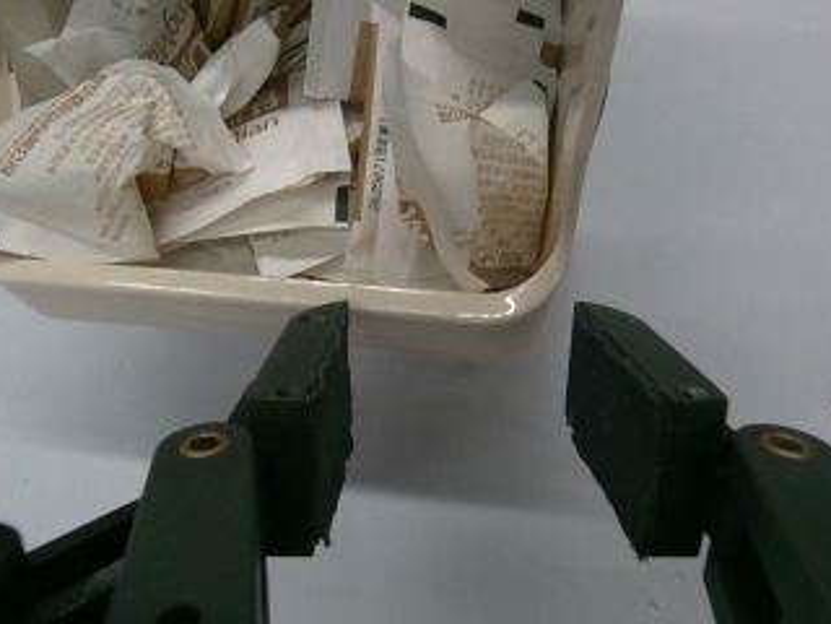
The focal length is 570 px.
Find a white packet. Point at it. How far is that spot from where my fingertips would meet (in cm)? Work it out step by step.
Where the fingertips would meet: at (459, 344), depth ≈ 11.2 cm
White packet: at (35, 193), depth ≈ 11.6 cm
Forward = object depth - fingertip depth = 11.6 - 11.2 = 0.4 cm
Right of the fingertips ≈ -8.7 cm
Down from the fingertips ≈ -3.1 cm
Total distance = sqrt(forward^2 + right^2 + down^2) = sqrt(0.4^2 + (-8.7)^2 + (-3.1)^2) = 9.2 cm
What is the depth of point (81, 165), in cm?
11.6
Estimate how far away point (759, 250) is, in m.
0.170
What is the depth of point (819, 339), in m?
0.153
